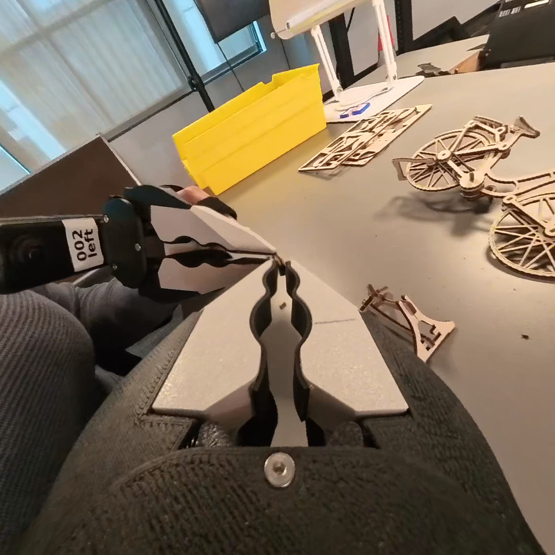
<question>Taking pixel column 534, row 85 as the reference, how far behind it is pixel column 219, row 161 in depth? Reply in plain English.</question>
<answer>The gap is 6.5 inches.</answer>
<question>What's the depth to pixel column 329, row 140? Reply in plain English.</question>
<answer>Maybe 19.2 inches.</answer>
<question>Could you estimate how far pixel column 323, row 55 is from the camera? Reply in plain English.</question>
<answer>22.5 inches, roughly.</answer>
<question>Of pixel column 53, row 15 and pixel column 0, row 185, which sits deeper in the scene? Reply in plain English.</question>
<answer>I'd go with pixel column 0, row 185.</answer>
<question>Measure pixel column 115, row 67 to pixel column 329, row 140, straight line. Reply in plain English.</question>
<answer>I'd say 102.0 inches.</answer>
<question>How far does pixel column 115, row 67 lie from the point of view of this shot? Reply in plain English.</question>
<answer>Roughly 85.4 inches from the viewpoint.</answer>
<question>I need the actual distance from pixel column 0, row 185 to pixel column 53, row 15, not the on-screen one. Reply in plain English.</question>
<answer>52.4 inches</answer>
